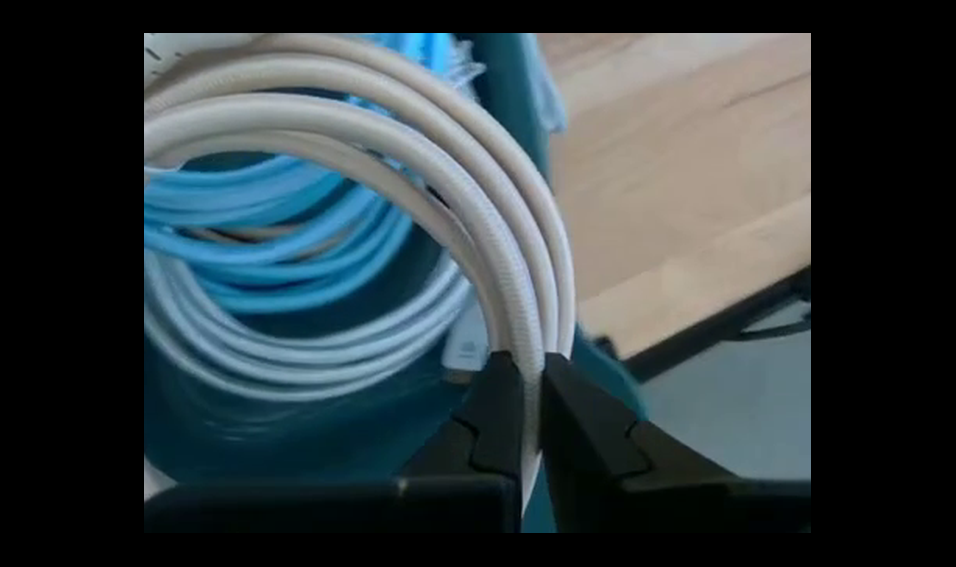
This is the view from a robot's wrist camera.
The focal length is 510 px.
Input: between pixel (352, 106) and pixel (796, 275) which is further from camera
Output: Pixel (796, 275)
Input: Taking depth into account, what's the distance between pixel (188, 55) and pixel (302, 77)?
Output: 22 mm
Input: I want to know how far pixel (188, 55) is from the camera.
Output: 96 mm
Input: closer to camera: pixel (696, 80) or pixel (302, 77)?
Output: Pixel (302, 77)
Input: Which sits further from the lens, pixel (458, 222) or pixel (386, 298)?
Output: Pixel (386, 298)
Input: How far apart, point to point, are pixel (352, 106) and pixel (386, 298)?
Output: 121 mm
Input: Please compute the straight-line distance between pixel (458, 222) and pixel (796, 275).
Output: 287 mm
